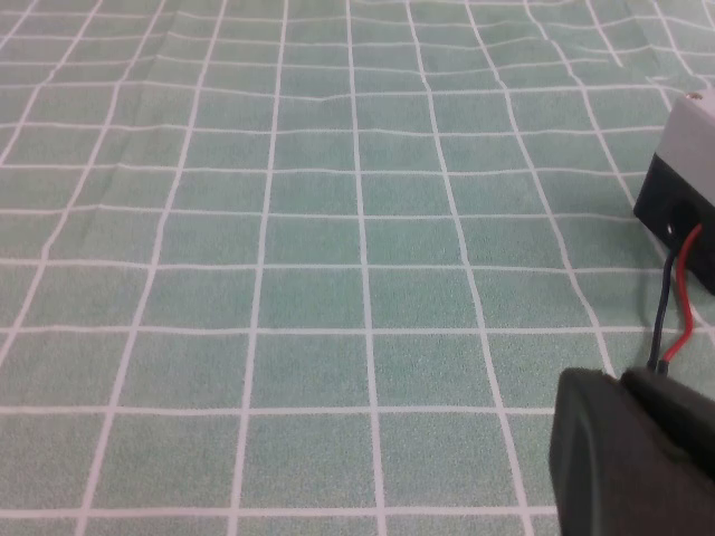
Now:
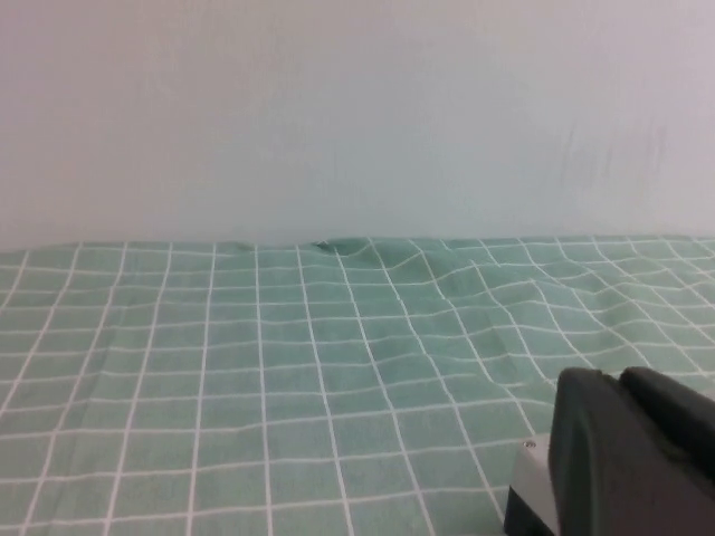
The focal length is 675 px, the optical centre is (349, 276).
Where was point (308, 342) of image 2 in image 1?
[405, 23]
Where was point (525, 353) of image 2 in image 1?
[671, 47]
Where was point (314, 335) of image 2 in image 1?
[412, 16]
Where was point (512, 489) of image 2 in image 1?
[657, 158]
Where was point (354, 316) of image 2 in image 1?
[461, 1]
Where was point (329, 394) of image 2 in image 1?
[428, 74]
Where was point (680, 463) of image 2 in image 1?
on the gripper
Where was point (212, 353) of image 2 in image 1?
[293, 26]
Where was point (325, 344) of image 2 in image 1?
[425, 26]
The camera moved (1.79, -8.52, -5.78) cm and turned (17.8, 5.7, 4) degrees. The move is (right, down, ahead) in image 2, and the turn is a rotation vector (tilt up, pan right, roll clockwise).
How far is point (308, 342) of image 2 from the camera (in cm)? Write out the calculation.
In image 1: (405, 23)
Lens distortion: small
Without the rotation = (405, 23) rotated by (-17.8, -5.7, -4) degrees = (326, 243)
Disparity in y = 243 - 342 = -99 px
Pixels from centre = 243 - 276 = -33 px
Depth = (focal length * move down - pixels from centre * move ahead) / disparity = (675 * (-8.52) - (-33) * (-5.78)) / (-99) = (-5751 - 190.74) / (-99) = -5941.74 / (-99) = 60.0 cm
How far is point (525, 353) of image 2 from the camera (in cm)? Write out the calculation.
In image 1: (671, 47)
Lens distortion: small
Without the rotation = (671, 47) rotated by (-17.8, -5.7, -4) degrees = (569, 252)
Disparity in y = 252 - 353 = -101 px
Pixels from centre = 252 - 276 = -24 px
Depth = (focal length * move down - pixels from centre * move ahead) / disparity = (675 * (-8.52) - (-24) * (-5.78)) / (-101) = (-5751 - 138.72) / (-101) = -5889.72 / (-101) = 58.3 cm
